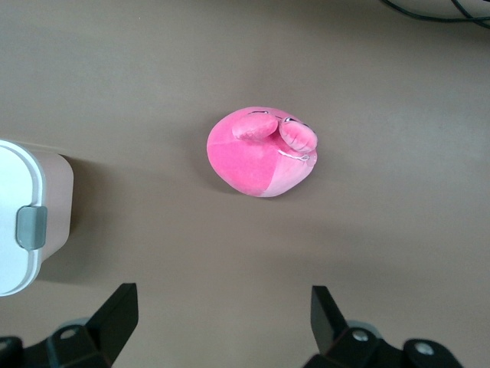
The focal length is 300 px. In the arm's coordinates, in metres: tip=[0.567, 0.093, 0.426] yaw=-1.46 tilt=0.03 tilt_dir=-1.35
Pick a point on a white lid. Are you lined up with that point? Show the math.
White lid: pixel (23, 212)
Going straight down, the gripper lands at: (233, 191)
Offset right in the picture ≈ -0.300 m
Offset up in the picture ≈ -0.004 m
Picture right, in the arm's axes = (cos(yaw), sin(yaw)) = (cos(-1.46), sin(-1.46)) = (0.111, -0.994)
Picture up, in the arm's axes = (-sin(yaw), cos(yaw)) = (0.994, 0.111)
Move = offset right × picture right + offset up × picture up = -0.300 × (0.111, -0.994) + (-0.004) × (0.994, 0.111) = (-0.037, 0.298) m
Target = tip + move = (0.567, 0.093) + (-0.037, 0.298) = (0.530, 0.391) m
Length of the move = √((-0.037)² + 0.298²) = 0.300 m
Lined up (within 0.02 m)? 0.300 ≥ 0.02, so no
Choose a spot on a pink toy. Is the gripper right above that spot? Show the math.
Pink toy: pixel (261, 147)
Going straight down, the gripper lands at: (233, 191)
Offset right in the picture ≈ 0.043 m
Offset up in the picture ≈ 0.083 m
Picture right, in the arm's axes = (cos(yaw), sin(yaw)) = (cos(-1.46), sin(-1.46)) = (0.111, -0.994)
Picture up, in the arm's axes = (-sin(yaw), cos(yaw)) = (0.994, 0.111)
Move = offset right × picture right + offset up × picture up = 0.043 × (0.111, -0.994) + 0.083 × (0.994, 0.111) = (0.087, -0.034) m
Target = tip + move = (0.567, 0.093) + (0.087, -0.034) = (0.654, 0.059) m
Length of the move = √(0.087² + (-0.034)²) = 0.093 m
Lined up (within 0.02 m)? 0.093 ≥ 0.02, so no
